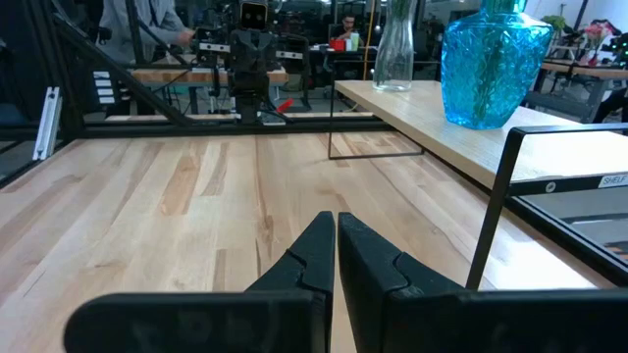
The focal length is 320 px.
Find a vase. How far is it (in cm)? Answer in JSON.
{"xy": [496, 44], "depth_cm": 26.7}
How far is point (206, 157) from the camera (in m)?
0.598
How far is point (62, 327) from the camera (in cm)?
26.0
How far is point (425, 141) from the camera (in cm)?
29.8
